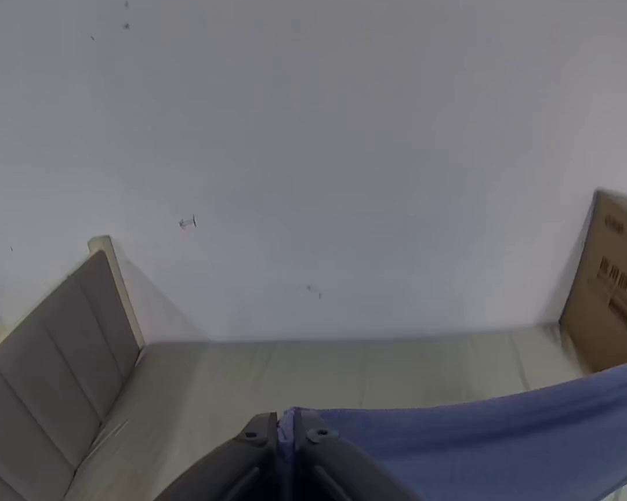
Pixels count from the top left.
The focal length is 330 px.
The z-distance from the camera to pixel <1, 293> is 906 mm.
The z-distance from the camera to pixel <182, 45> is 643 mm.
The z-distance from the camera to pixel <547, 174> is 788 mm.
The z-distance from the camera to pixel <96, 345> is 702 mm.
